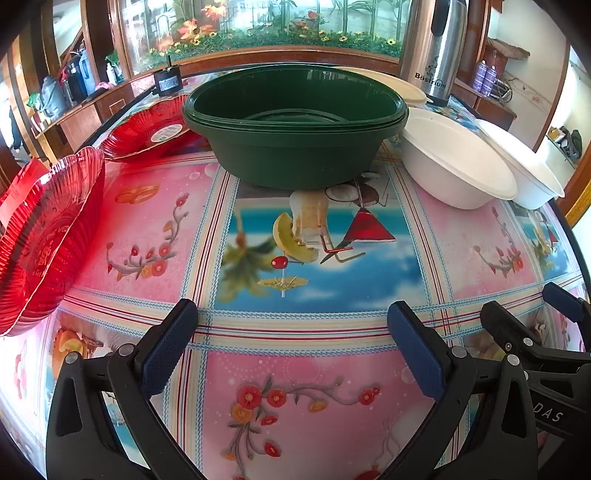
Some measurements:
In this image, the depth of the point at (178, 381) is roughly 8.8 cm.
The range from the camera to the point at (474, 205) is 13.5 cm.
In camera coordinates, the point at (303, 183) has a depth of 14.3 cm.
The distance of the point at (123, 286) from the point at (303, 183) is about 13.7 cm.
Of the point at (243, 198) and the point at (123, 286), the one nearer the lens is the point at (123, 286).
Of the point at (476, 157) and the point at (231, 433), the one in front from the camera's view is the point at (231, 433).
